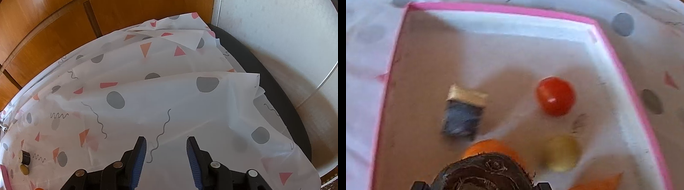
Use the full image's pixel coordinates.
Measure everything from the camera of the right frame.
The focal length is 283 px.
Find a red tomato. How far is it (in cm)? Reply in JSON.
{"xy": [556, 96], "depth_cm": 20.3}
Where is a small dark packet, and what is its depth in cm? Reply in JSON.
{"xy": [464, 112], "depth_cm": 17.1}
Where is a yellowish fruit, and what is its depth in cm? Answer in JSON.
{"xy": [561, 152], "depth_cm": 17.4}
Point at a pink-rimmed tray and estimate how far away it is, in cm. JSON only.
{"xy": [620, 71], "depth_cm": 22.4}
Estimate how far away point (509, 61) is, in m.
0.248
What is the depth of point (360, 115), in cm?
19.8
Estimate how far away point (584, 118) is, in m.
0.220
